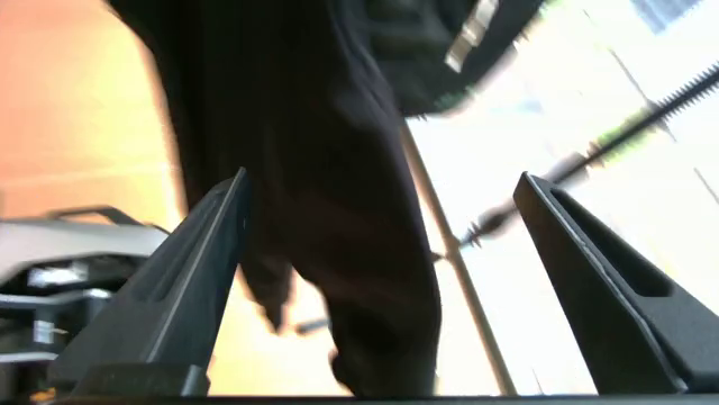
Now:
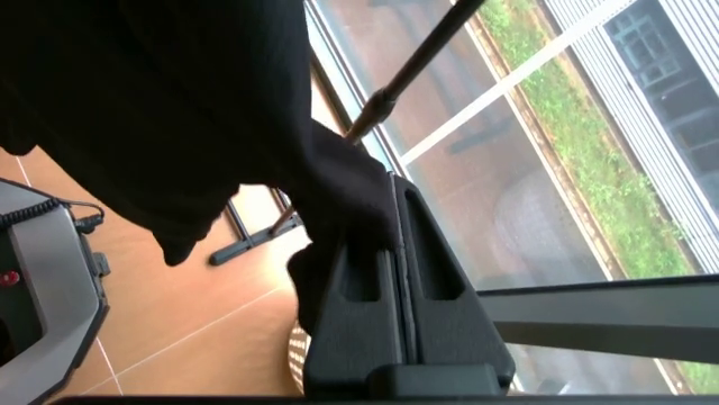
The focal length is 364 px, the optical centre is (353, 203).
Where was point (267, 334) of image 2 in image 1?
out of view
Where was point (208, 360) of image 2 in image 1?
out of view
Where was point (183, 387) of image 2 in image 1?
out of view
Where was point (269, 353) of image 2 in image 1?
out of view
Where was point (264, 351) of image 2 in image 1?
out of view
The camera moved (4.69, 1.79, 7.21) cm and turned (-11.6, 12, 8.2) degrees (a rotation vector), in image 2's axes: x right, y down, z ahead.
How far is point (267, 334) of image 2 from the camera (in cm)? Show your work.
Match in image 1: out of view, so can't triangulate
Depth ≈ 107.6 cm
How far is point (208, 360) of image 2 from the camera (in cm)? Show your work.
Match in image 1: out of view, so can't triangulate
Depth ≈ 99.6 cm
